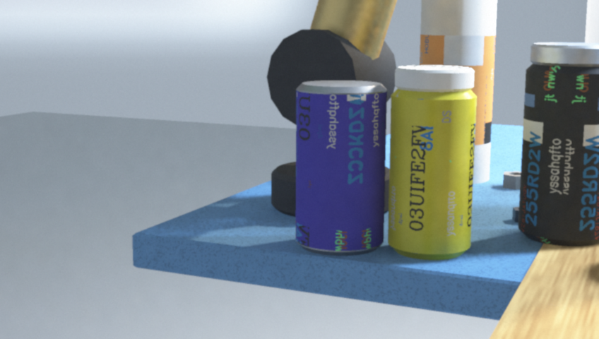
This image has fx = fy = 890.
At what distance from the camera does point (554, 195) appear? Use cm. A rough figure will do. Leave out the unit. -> 66
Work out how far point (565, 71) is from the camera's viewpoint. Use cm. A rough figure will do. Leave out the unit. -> 64
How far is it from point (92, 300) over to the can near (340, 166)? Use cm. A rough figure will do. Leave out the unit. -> 189
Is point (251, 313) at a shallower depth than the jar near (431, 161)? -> no
